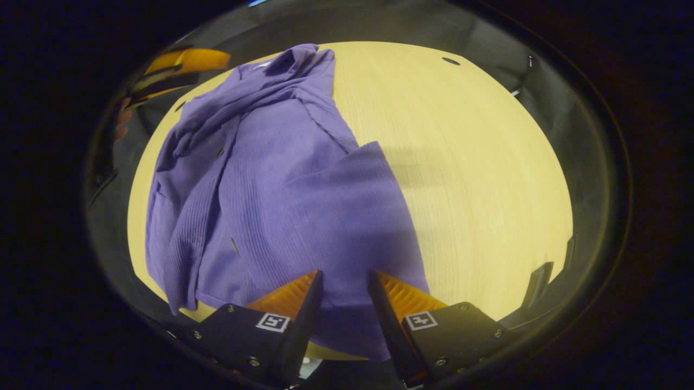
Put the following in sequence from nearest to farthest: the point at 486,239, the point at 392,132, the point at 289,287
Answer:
1. the point at 289,287
2. the point at 486,239
3. the point at 392,132

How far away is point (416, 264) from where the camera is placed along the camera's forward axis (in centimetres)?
12.1

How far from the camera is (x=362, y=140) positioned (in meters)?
0.168

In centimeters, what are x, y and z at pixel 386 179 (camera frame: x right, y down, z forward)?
(3.1, -1.9, 13.6)

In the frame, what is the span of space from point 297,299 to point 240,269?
0.084m

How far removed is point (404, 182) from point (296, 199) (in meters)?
0.097

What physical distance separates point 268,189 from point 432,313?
16.6 centimetres

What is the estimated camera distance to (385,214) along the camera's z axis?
0.132m

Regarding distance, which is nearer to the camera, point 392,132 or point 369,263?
point 369,263

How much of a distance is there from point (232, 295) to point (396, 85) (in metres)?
0.370

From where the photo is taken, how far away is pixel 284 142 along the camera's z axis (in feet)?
0.548

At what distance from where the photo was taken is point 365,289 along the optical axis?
12.0 cm

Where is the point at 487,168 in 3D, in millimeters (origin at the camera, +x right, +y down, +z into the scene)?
(159, -40, 147)

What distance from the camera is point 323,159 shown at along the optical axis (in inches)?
6.08

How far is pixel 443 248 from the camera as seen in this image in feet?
0.419

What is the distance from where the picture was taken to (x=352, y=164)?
14.3cm

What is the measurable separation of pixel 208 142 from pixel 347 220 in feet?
0.789

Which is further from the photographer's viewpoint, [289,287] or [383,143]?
[383,143]

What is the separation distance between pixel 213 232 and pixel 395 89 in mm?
316

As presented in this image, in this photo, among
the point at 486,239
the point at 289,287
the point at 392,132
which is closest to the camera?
the point at 289,287

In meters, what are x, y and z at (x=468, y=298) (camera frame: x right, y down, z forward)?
(0.115, 0.108, 0.108)

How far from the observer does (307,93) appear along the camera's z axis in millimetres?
178

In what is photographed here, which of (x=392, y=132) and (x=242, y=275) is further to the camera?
(x=392, y=132)
